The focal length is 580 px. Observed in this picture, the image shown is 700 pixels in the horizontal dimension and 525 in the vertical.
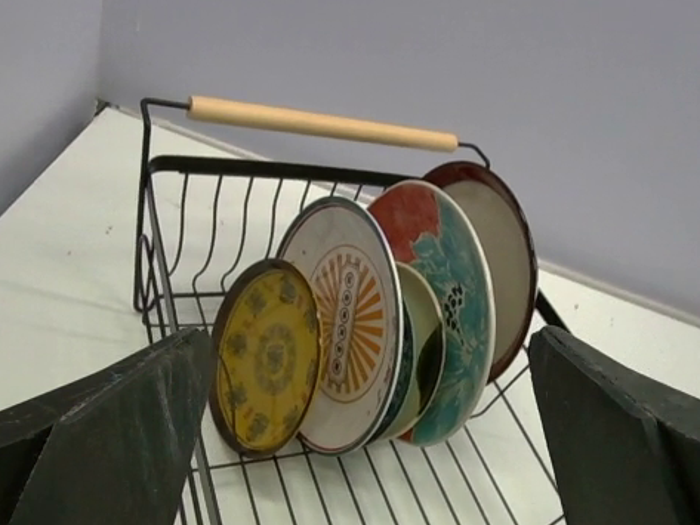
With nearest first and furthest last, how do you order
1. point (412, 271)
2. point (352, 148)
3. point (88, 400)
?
1. point (88, 400)
2. point (412, 271)
3. point (352, 148)

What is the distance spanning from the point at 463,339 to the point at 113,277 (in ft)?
1.07

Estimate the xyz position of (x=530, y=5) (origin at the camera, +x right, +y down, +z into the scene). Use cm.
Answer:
(19.8, -28.2, 62.5)

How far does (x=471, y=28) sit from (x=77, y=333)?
0.51 metres

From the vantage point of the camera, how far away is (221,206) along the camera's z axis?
2.171 feet

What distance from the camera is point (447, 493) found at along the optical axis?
1.578 feet

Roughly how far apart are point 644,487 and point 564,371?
40mm

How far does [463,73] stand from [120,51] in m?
0.41

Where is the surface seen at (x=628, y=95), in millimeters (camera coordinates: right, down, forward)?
(335, -201, 675)

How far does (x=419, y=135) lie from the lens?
522 mm

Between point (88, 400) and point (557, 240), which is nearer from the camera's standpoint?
point (88, 400)

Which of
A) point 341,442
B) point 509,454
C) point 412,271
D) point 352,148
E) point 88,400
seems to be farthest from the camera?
point 352,148

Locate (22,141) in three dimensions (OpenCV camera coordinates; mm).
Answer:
(-325, -121, 602)

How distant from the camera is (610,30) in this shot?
0.63m

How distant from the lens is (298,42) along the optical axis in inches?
26.91

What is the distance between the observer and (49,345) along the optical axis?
0.47 meters

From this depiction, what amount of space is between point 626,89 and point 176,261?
54.6 cm

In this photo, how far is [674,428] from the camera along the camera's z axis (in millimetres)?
77

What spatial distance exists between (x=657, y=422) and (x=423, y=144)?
1.526 ft

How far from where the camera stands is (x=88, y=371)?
0.46 m

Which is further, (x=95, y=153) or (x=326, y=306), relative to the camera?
(x=95, y=153)

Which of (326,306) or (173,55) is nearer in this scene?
(326,306)

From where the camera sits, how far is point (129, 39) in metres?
0.71
